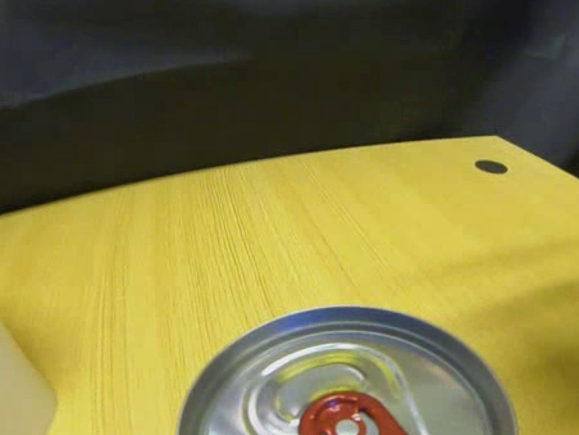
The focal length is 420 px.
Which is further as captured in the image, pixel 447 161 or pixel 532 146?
pixel 532 146

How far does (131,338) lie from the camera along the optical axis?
30.7cm

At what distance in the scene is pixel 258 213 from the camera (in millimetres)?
472

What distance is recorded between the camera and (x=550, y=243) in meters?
0.389

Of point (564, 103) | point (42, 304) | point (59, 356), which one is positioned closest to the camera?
point (59, 356)

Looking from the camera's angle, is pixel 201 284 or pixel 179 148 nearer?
pixel 201 284

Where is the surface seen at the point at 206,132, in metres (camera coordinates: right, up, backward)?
(-0.112, 0.129, -0.533)

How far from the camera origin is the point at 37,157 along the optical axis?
46.2 centimetres

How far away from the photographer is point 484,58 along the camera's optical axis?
0.570m

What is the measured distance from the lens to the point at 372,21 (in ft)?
1.640

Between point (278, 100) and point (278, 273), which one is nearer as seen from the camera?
point (278, 273)

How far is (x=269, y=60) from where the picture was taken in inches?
19.47

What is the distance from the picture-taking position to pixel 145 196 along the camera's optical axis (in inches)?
20.64

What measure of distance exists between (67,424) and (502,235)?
0.461 metres

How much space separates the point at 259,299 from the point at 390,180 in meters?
0.283

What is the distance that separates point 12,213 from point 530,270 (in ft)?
2.204

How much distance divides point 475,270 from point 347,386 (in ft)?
1.009

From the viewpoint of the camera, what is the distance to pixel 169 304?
34.2 cm

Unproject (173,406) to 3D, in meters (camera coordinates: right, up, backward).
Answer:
(-0.085, -0.142, -0.247)

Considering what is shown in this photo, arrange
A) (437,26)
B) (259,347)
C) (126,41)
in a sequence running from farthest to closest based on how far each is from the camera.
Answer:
(437,26), (126,41), (259,347)

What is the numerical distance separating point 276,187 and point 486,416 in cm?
45.8

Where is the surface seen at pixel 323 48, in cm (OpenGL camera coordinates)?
(3.6, 25.8, -50.6)

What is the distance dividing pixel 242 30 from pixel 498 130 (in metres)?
0.476
